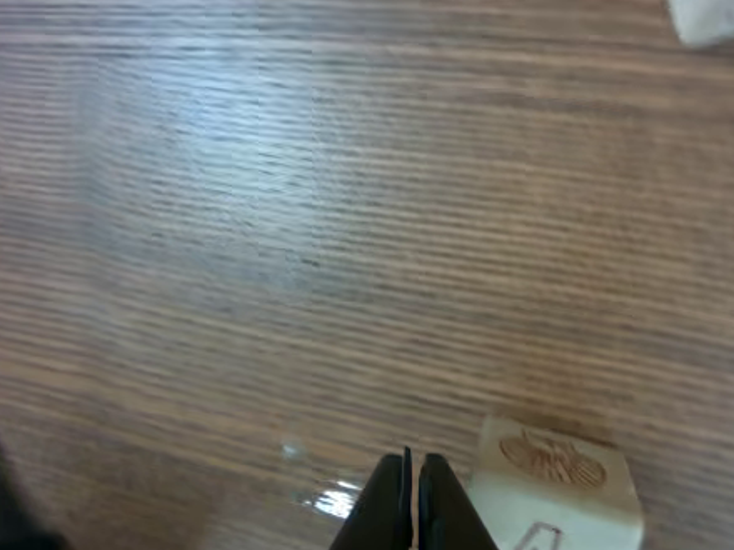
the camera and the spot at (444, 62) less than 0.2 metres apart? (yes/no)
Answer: Yes
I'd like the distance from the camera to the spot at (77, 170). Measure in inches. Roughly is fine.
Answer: Maybe 6 inches.
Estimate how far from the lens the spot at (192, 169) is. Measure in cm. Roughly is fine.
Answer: Roughly 14 centimetres.
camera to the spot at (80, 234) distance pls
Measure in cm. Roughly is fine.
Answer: 15 centimetres from the camera.
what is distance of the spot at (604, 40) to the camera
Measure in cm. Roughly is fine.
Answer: Roughly 11 centimetres.
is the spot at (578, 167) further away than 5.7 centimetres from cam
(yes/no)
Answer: Yes
